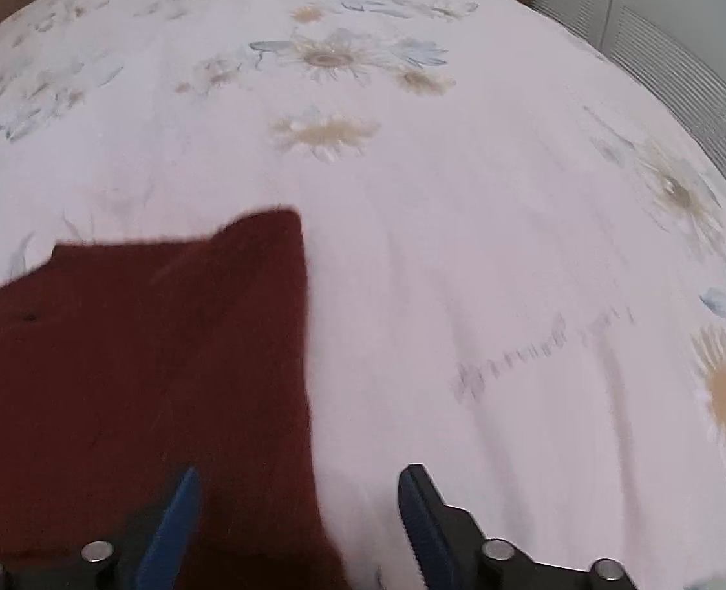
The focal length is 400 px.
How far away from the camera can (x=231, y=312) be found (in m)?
0.201

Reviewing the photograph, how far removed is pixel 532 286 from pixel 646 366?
0.295ft

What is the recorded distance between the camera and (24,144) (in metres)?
0.368

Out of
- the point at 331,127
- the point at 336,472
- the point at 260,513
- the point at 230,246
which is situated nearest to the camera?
the point at 260,513

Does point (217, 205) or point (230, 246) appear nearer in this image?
point (230, 246)

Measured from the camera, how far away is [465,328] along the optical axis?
0.685 ft

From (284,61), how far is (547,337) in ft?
1.230

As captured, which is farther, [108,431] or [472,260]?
[472,260]

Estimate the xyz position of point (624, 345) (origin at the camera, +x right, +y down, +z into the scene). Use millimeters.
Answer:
(161, 22, 205)

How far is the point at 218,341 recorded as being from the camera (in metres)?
0.193

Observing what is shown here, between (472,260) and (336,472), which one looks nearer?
(336,472)

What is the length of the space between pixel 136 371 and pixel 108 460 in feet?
0.165

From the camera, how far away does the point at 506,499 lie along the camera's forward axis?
0.534 feet

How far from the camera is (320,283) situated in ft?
0.733

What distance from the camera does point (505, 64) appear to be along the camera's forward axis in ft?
1.268

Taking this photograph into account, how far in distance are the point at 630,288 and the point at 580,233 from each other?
0.164 ft

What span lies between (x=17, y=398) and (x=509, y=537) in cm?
29.4

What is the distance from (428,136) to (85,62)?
0.672 metres

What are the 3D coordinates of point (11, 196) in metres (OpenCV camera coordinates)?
(-0.366, -0.130, 0.300)

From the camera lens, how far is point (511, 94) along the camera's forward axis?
0.343 metres

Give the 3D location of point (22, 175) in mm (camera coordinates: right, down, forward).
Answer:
(-372, -160, 320)

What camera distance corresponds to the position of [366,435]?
0.179 meters

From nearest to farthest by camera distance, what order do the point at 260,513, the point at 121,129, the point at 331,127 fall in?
1. the point at 260,513
2. the point at 331,127
3. the point at 121,129
